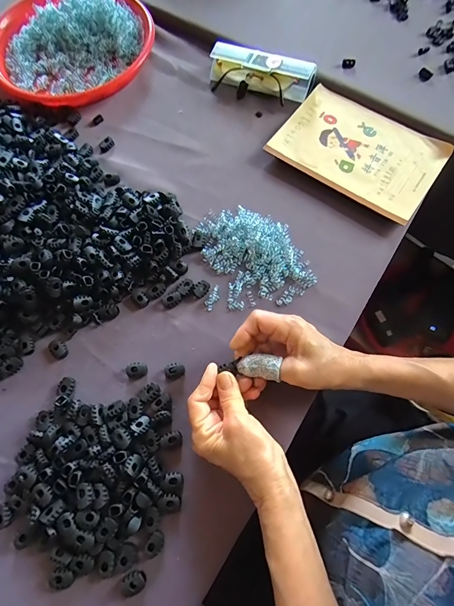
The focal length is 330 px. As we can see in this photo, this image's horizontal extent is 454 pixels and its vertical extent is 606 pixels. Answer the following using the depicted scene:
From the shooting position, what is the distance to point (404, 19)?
52.9 centimetres

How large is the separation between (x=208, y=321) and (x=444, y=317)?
61.2 cm

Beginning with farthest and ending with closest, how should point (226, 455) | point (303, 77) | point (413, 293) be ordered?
point (413, 293) > point (303, 77) > point (226, 455)

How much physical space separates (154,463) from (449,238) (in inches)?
23.18

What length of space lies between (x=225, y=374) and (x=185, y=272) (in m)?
0.143

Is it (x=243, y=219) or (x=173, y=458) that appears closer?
(x=173, y=458)

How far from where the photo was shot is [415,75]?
1.631 feet

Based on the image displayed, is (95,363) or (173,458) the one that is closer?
(173,458)

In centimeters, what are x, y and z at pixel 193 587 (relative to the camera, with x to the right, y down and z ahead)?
(-3.1, 26.1, 30.8)

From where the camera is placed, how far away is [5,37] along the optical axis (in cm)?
53.8

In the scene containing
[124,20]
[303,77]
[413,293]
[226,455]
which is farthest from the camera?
[413,293]

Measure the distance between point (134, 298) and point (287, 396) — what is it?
0.208 meters

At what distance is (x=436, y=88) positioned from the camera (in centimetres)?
48.7

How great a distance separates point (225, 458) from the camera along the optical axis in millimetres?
289

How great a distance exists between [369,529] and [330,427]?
0.161 meters

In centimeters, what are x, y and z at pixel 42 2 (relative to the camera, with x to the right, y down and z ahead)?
(-30.3, -49.4, 55.0)

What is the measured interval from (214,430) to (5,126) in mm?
494

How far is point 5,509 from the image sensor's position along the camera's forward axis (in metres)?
0.328

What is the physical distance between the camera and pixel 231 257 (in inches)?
16.16

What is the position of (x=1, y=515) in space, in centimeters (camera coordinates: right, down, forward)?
(-21.9, 20.7, 32.6)

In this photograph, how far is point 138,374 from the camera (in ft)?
1.207

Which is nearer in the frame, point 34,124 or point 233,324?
point 233,324

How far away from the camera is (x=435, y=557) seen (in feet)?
0.791
